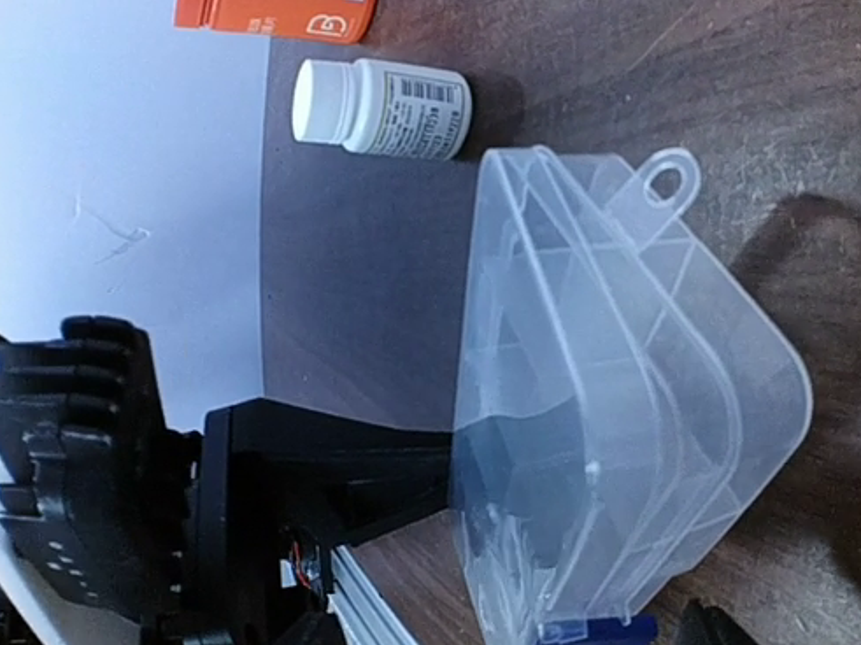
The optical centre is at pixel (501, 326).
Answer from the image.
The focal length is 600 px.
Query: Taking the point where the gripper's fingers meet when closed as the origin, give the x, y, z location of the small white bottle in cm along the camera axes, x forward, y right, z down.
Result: (9.1, -4.6, -12.6)
